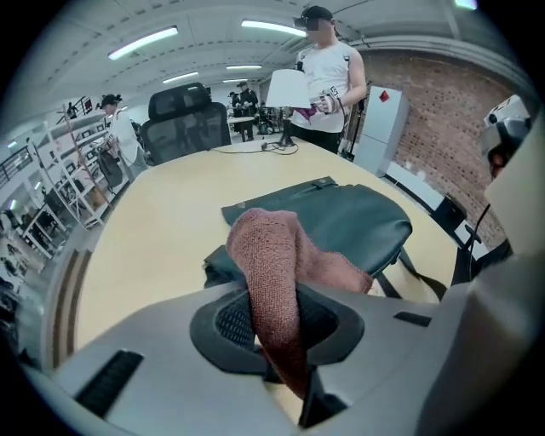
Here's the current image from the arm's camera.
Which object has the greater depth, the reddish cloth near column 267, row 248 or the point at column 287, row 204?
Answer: The point at column 287, row 204.
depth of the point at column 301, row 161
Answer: ~48.9 centimeters.
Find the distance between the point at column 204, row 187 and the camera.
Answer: ~36.3 centimeters.
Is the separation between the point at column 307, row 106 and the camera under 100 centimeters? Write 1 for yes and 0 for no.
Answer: 1
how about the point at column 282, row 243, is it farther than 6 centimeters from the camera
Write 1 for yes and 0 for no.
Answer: 1
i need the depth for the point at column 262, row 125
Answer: ~388.3 centimeters.
